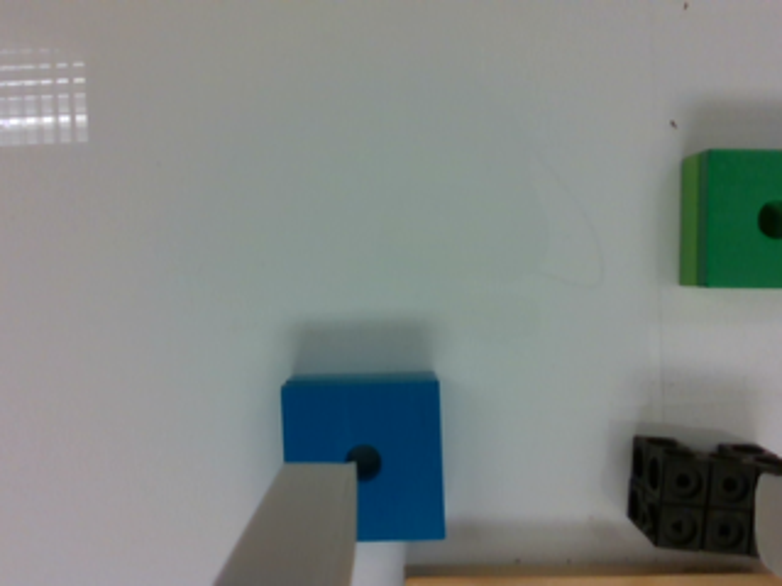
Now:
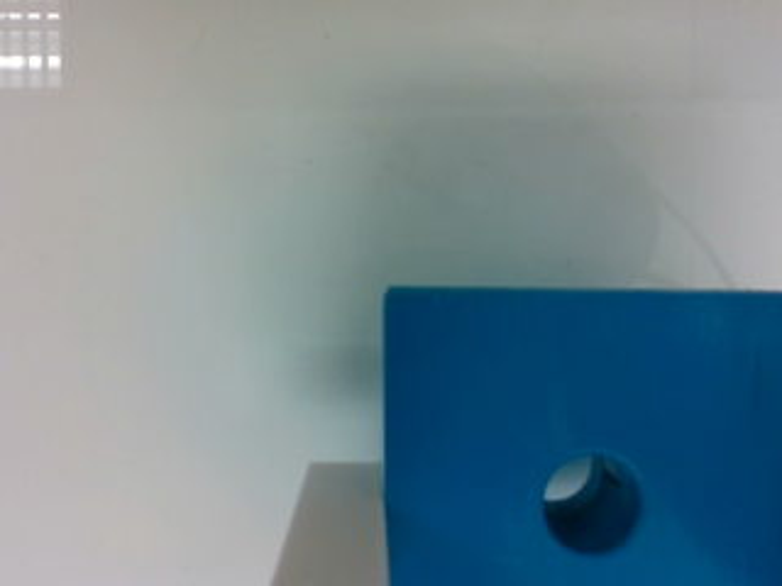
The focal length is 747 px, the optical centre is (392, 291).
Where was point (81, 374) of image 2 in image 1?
[140, 430]
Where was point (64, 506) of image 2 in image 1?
[133, 496]
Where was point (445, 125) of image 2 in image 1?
[317, 300]
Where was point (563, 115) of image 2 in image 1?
[375, 293]
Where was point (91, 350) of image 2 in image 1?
[145, 418]
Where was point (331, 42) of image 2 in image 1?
[258, 263]
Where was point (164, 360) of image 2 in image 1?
[181, 421]
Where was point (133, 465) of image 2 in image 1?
[167, 474]
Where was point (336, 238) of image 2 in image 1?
[264, 357]
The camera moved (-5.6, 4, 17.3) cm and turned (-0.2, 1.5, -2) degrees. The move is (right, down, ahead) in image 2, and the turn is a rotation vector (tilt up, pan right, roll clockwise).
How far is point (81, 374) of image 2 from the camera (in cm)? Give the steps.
Match in image 1: (140, 430)
Lens distortion: small
Without the rotation = (140, 430) rotated by (0.2, -1.5, 2) degrees = (113, 419)
Disparity in y = 419 - 374 = 45 px
Pixels from centre = 419 - 291 = 128 px
Depth = (focal length · move down - pixels from centre · move ahead) / disparity = (747 · 4 - 128 · 17.3) / 45 = (2988 - 2214.4) / 45 = 773.6 / 45 = 17.2 cm
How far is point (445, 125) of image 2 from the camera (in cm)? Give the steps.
Match in image 1: (317, 300)
Lens distortion: small
Without the rotation = (317, 300) rotated by (0.2, -1.5, 2) degrees = (297, 294)
Disparity in y = 294 - 125 = 169 px
Pixels from centre = 294 - 291 = 3 px
Depth = (focal length · move down - pixels from centre · move ahead) / disparity = (747 · 4 - 3 · 17.3) / 169 = (2988 - 51.9) / 169 = 2936.1 / 169 = 17.4 cm
